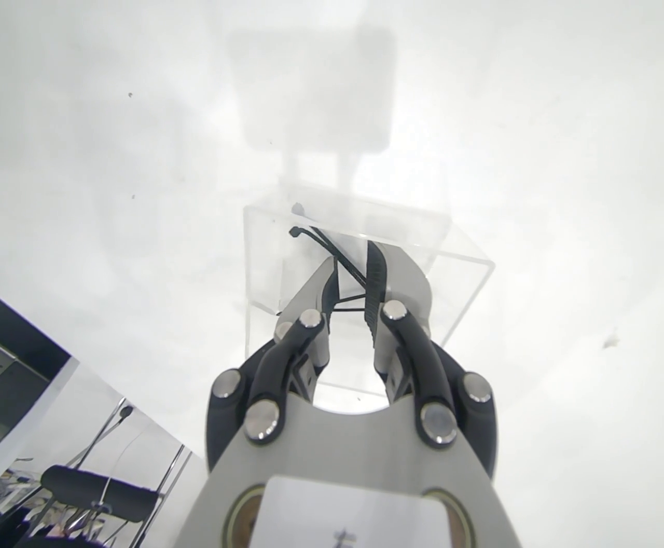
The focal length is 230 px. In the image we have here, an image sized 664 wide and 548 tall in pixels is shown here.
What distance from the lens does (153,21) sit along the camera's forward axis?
0.089 m

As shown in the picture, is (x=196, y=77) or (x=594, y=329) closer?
(x=196, y=77)

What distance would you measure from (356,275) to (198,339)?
138 mm

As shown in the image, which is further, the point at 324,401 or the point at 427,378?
the point at 324,401

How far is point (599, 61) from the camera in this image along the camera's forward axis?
87 mm

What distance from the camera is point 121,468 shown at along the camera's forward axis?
1900 millimetres

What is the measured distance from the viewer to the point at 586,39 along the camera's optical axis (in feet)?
0.277

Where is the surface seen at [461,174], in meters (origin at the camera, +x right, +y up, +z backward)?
(0.052, 0.039, -0.110)

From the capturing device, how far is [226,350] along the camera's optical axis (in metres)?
0.182

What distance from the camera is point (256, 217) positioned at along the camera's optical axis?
0.127 m

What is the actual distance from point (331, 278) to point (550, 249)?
119mm

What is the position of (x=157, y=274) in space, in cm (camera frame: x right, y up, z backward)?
(-12.6, -1.2, -15.0)

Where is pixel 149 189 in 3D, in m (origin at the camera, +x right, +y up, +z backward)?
(-0.107, 0.035, -0.123)

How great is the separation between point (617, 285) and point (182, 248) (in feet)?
0.837

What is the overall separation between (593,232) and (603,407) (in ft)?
0.557

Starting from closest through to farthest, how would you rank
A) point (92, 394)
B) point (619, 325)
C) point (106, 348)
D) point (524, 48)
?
point (524, 48) → point (619, 325) → point (106, 348) → point (92, 394)

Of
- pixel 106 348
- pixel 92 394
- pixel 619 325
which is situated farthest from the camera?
pixel 92 394

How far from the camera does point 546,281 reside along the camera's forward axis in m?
0.135

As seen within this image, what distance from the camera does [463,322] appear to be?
0.504 feet

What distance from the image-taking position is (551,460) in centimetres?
22.9

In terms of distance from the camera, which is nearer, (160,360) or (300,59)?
(300,59)

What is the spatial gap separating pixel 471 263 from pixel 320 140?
10.4 centimetres

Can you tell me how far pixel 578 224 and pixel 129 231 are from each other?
24.5 centimetres
